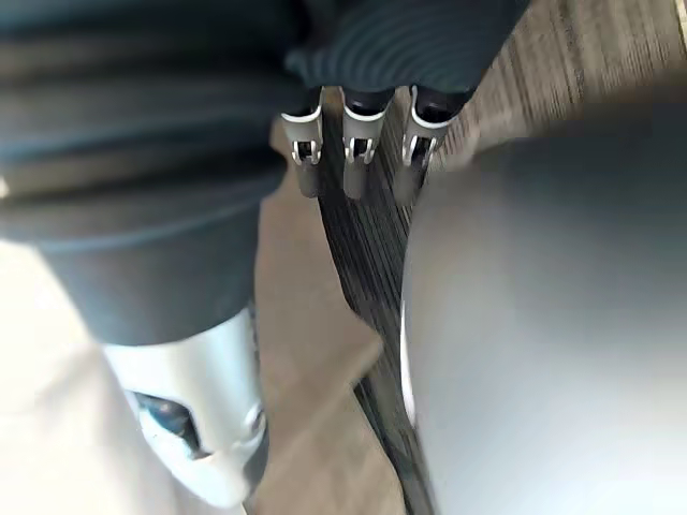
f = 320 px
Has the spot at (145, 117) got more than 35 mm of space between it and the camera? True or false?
true
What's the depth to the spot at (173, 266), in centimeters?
Its depth is about 5.9 cm.
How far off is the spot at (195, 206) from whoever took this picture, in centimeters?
The camera is 5.4 cm from the spot at (195, 206).
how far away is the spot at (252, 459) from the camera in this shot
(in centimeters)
8.5 cm.
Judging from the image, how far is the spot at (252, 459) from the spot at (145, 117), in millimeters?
About 82 mm, straight-line.
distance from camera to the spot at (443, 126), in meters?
Approximately 0.125 m.
